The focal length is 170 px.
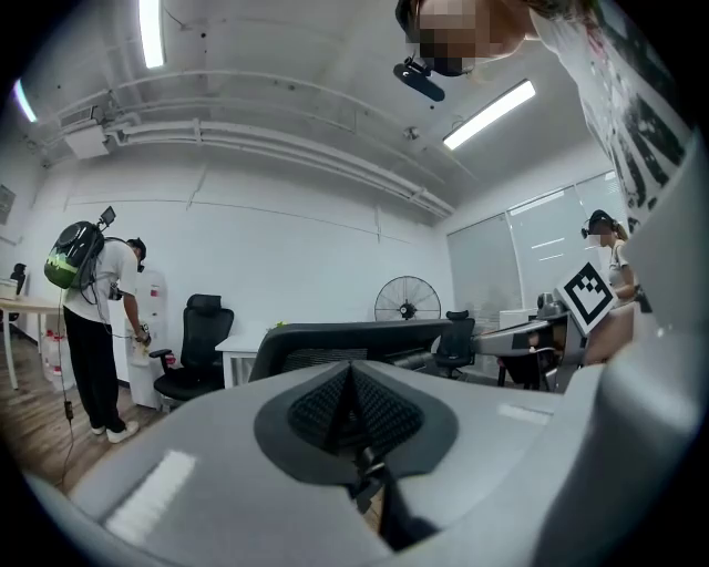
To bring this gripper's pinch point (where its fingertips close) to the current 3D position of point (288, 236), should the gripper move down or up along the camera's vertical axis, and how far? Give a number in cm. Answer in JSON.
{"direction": "up", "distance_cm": 56.6}

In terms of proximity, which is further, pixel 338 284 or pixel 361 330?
pixel 338 284

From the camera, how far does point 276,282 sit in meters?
1.717

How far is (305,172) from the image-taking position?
2.156 metres

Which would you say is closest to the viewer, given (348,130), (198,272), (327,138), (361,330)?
(361,330)

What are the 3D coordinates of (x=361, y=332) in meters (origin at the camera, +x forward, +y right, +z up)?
(0.157, 0.010, -0.052)

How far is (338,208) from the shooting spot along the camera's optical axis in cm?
228.7

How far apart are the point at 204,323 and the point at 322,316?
4.048 ft

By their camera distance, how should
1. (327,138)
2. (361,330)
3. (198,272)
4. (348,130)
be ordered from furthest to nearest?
(327,138) > (348,130) > (198,272) > (361,330)

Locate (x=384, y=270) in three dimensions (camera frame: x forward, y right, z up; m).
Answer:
(2.437, 0.491, 0.131)

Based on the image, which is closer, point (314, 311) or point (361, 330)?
point (361, 330)

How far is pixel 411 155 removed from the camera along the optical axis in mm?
2638

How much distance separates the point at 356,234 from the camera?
233.3 cm

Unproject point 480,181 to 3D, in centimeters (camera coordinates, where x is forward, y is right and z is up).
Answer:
(231.8, 233.3, 179.5)

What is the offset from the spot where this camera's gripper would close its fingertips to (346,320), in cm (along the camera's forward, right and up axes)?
(190.1, -7.8, -45.4)

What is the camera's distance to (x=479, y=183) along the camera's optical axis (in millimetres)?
2341

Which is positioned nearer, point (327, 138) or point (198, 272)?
point (198, 272)

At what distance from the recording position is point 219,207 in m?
1.536

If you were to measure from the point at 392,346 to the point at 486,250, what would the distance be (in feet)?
9.931

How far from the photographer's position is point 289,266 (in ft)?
5.956

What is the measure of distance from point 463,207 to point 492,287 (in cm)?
156.0

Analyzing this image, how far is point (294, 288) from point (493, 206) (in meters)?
3.287

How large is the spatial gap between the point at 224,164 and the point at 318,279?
6.636 feet

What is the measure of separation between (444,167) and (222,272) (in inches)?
165.48

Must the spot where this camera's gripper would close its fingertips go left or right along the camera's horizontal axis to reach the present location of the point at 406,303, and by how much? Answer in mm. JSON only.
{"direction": "right", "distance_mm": 648}

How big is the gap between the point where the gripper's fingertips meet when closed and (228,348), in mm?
1284

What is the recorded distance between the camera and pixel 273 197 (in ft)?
6.111
